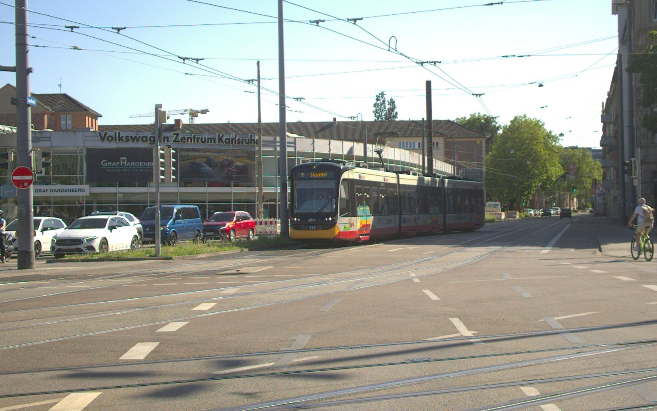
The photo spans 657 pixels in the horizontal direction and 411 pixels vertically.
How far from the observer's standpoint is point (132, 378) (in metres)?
10.4

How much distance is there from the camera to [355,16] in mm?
25159

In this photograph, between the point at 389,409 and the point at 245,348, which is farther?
the point at 245,348

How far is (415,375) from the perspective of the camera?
10.4 m

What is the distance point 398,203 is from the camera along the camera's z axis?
5528cm

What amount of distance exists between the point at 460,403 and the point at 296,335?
499 centimetres

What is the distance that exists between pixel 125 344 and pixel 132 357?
1.08 metres

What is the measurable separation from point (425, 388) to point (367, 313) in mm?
6230

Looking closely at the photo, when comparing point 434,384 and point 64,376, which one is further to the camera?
point 64,376

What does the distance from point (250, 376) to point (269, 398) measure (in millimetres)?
1135

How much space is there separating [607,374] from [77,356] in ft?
17.2

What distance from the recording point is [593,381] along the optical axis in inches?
392

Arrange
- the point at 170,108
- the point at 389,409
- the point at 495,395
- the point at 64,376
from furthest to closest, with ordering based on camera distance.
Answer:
the point at 170,108, the point at 64,376, the point at 495,395, the point at 389,409

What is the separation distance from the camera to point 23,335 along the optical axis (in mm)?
14108

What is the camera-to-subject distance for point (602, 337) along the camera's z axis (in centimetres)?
1312

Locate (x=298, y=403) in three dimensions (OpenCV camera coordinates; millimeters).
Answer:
(-211, 1540, 9014)

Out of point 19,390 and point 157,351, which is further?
point 157,351

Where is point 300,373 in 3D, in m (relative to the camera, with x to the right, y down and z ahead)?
(-0.23, 1.53, 10.51)

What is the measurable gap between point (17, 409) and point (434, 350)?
15.8 feet

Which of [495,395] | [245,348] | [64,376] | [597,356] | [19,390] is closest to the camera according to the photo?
[495,395]

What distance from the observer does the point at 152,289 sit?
73.5 feet

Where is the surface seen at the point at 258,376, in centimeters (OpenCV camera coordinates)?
(-60, 152, 1025)

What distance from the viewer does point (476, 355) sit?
38.9ft
